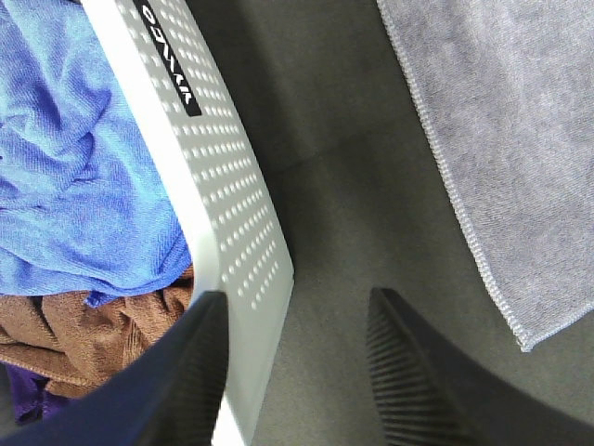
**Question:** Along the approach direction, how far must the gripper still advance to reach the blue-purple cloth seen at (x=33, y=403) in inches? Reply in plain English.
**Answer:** I'd say 6.0 inches.

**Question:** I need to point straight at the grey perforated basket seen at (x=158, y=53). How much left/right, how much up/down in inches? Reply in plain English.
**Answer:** Go 2.1 inches left and 2.5 inches up.

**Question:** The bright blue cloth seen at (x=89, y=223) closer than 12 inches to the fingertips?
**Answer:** Yes.

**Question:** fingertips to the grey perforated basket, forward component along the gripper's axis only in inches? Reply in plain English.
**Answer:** 3.7 inches from the fingertips.

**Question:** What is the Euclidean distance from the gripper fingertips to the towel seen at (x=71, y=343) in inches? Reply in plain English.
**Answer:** The towel seen at (x=71, y=343) is 8.2 inches away.

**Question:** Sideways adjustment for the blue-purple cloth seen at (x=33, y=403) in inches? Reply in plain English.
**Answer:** Best guess: 7.1 inches left.

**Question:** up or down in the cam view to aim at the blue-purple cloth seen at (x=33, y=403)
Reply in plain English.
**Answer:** Down.

